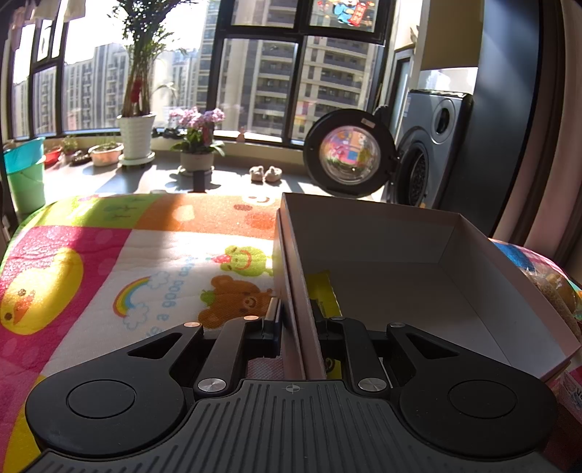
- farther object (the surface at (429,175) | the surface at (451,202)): surface at (429,175)
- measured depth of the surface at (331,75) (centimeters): 192.2
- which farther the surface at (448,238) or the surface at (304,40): surface at (304,40)
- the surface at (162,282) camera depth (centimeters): 20.8
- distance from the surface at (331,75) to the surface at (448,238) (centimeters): 214.2
